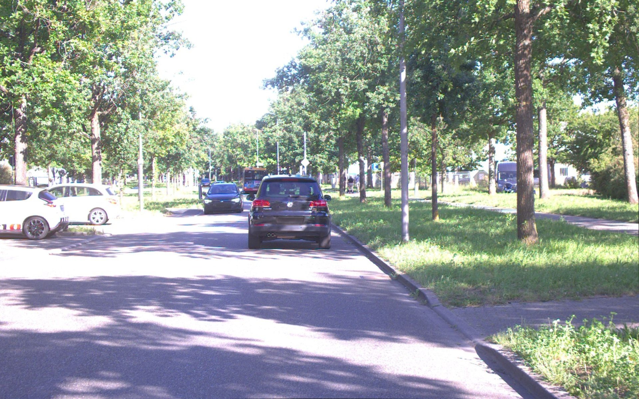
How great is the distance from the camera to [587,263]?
15943 mm

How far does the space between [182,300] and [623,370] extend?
7.56 metres

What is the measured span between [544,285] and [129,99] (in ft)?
128

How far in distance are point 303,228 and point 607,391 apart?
17.4 metres

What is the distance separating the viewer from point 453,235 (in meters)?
23.5

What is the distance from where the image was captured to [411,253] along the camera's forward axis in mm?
19220

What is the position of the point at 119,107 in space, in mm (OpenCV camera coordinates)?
(-8719, -3865, 50240)

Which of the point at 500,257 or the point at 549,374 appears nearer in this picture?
the point at 549,374

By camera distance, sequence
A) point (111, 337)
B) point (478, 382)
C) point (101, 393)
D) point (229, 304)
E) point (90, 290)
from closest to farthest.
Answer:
point (101, 393), point (478, 382), point (111, 337), point (229, 304), point (90, 290)

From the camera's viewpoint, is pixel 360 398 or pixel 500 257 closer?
pixel 360 398

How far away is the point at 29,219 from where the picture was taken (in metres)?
31.8

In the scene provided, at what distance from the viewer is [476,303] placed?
13435mm

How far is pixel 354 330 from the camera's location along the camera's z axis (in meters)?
11.4

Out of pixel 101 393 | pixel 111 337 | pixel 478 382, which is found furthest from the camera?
pixel 111 337

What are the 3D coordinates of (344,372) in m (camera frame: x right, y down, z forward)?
(0.22, 1.39, 8.96)

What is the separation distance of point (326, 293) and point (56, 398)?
729 centimetres

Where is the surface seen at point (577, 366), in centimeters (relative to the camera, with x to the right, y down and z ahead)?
(188, 123, 825)

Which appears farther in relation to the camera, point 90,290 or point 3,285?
point 3,285

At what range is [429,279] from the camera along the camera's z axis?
51.9 ft

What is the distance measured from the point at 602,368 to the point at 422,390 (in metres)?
1.31

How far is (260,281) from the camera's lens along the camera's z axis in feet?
54.9

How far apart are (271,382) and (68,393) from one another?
59.0 inches

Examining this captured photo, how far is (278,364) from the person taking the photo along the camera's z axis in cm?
935
